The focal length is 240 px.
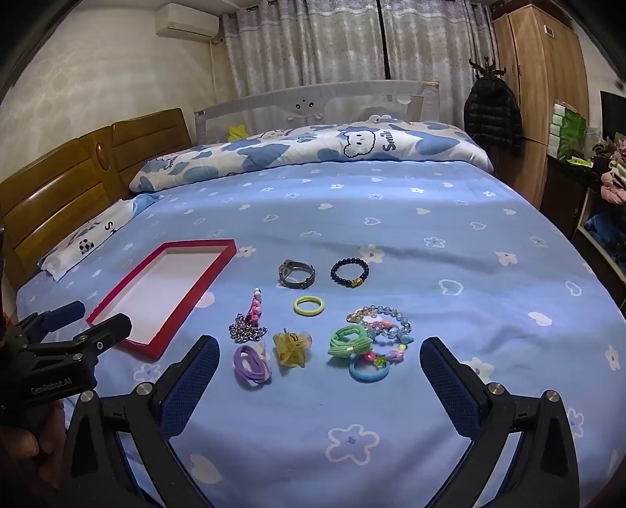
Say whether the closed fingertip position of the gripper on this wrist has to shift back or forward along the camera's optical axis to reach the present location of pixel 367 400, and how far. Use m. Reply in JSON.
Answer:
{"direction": "forward", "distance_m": 0.068}

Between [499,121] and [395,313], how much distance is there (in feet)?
7.050

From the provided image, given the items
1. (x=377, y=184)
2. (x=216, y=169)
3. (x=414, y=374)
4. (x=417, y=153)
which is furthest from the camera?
(x=216, y=169)

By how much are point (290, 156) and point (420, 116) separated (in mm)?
1031

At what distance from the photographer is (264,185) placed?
840 millimetres

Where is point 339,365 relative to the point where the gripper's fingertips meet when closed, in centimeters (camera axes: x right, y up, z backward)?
(2.2, -6.6, -10.7)

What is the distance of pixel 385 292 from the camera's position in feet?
1.070

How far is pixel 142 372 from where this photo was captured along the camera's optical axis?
234 millimetres

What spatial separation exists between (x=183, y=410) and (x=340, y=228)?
47.0 cm

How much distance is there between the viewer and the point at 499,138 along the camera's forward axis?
1.362m

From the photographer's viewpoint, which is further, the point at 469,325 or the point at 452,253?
the point at 452,253

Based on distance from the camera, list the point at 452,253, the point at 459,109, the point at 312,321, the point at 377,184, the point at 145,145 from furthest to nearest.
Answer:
the point at 459,109, the point at 145,145, the point at 377,184, the point at 452,253, the point at 312,321

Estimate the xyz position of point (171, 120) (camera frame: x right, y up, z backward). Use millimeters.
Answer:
(-1163, 1178, -1400)

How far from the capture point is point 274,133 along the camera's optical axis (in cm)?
132.0

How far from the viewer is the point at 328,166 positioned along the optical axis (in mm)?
966

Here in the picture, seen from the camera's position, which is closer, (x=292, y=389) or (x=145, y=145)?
(x=292, y=389)

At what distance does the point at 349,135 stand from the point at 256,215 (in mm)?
709

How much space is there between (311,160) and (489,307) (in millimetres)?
991

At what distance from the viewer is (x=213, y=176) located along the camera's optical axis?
1.097 m

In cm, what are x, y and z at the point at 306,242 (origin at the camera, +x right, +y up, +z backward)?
(-2.0, 4.9, -46.9)

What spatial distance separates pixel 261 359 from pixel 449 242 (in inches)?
15.20

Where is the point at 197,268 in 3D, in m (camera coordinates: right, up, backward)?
(-0.237, -0.002, -0.438)

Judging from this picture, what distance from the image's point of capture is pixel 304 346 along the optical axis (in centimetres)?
24.5

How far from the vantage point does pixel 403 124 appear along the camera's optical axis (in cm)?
112.7

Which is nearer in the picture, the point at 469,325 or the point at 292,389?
the point at 292,389

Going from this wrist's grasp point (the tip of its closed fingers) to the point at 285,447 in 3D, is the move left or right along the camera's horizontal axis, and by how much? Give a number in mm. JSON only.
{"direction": "left", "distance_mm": 28}

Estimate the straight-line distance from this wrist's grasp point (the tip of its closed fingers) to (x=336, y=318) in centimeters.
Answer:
17.1
